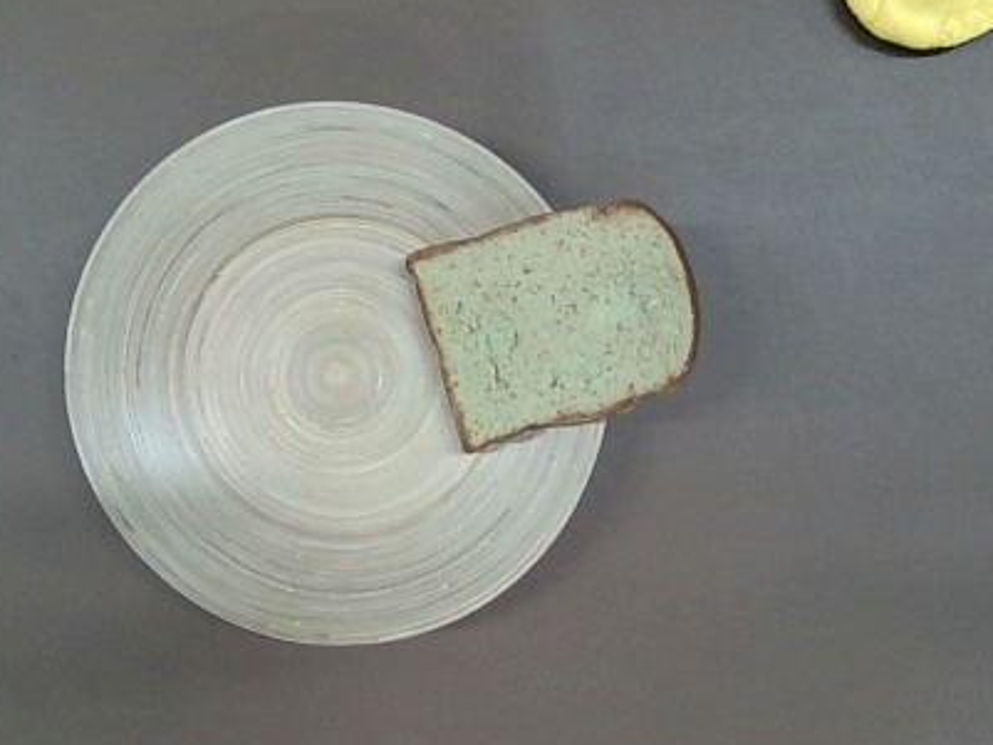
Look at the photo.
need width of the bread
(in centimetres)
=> 14.1
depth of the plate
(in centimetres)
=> 56.6
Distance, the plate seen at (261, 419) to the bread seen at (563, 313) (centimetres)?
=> 18.9
